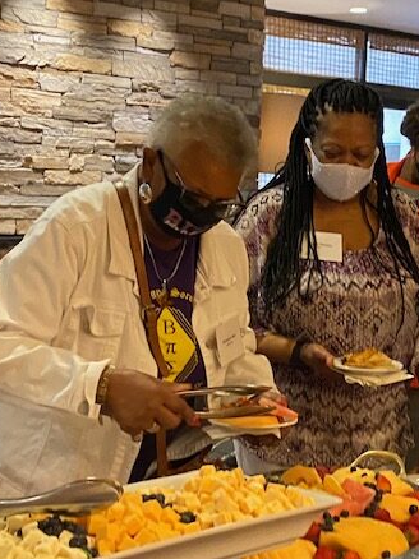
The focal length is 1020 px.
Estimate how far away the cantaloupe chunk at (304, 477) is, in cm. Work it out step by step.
Edge pixels: (282, 474), (322, 482)
Physical span ≈ 6.3 cm
Span in the image = sqrt((322 - 282)^2 + (482 - 474)^2) = 41 px
Depth = focal length * physical span / span in the image = 1020 * 6.3 / 41 = 156.7 cm
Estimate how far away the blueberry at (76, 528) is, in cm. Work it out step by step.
Edge pixels: (65, 527), (87, 533)
Physical span ≈ 2.5 cm
Span in the image = sqrt((87 - 65)^2 + (533 - 527)^2) = 23 px
Depth = focal length * physical span / span in the image = 1020 * 2.5 / 23 = 110.9 cm
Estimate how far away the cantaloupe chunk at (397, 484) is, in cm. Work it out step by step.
Edge pixels: (378, 472), (412, 493)
Physical span ≈ 6.1 cm
Span in the image = sqrt((412 - 378)^2 + (493 - 472)^2) = 40 px
Depth = focal length * physical span / span in the image = 1020 * 6.1 / 40 = 155.6 cm
